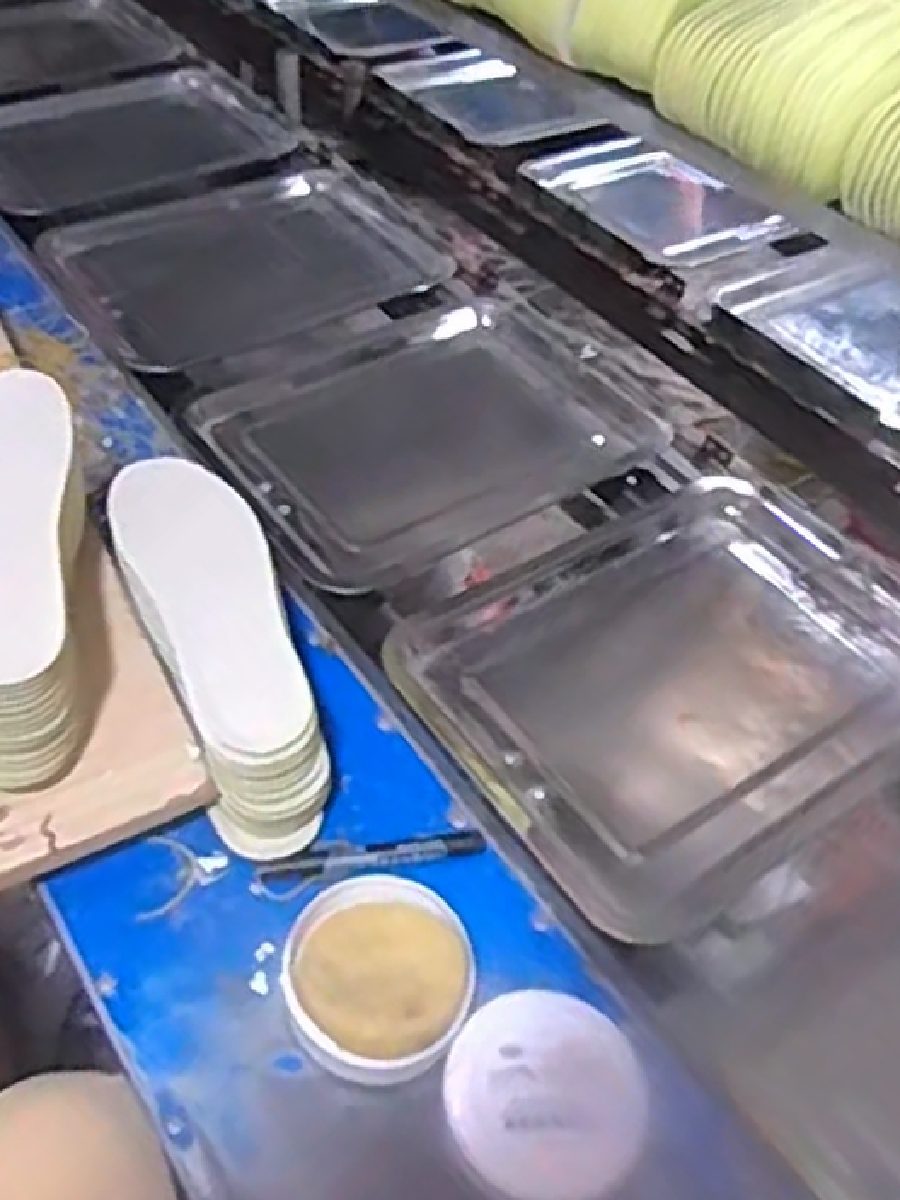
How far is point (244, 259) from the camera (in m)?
1.154
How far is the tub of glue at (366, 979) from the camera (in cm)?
64.3
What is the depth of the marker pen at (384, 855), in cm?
71.6
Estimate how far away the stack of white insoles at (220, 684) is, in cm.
76.8
